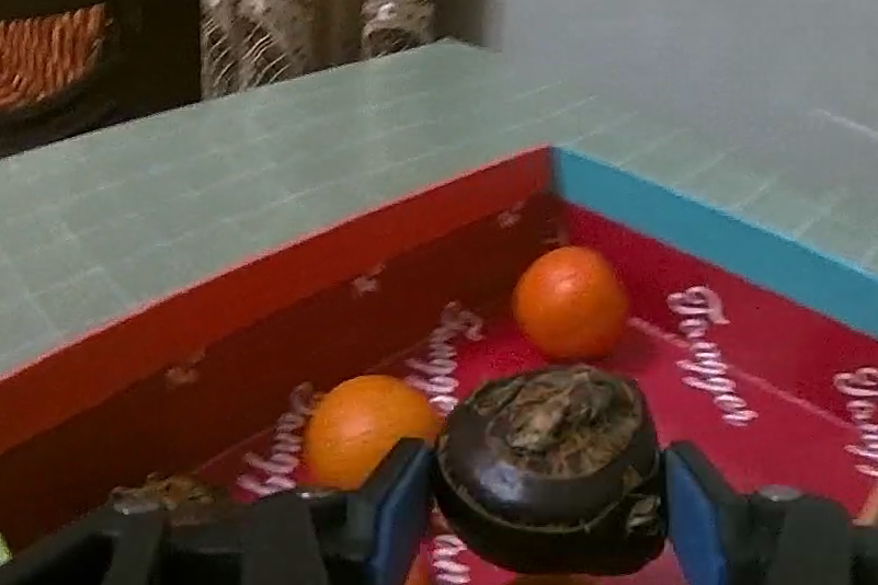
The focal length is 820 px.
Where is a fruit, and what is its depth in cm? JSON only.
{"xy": [570, 304], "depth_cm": 26.6}
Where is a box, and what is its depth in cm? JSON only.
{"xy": [801, 368], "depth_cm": 27.1}
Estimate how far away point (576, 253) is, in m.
0.276
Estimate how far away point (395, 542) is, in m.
0.100
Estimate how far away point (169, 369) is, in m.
0.201
